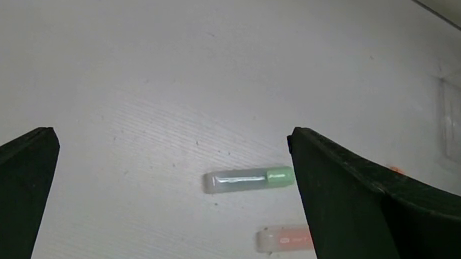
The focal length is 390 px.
Query: So is the green cap seen at (282, 176) left of the fingers, or right of them?
a: right b: left
Result: a
Query: What's the forward offset of the green cap seen at (282, 176) from the fingertips along the tool axis?
a: 13.7 centimetres b: 30.1 centimetres
Result: a
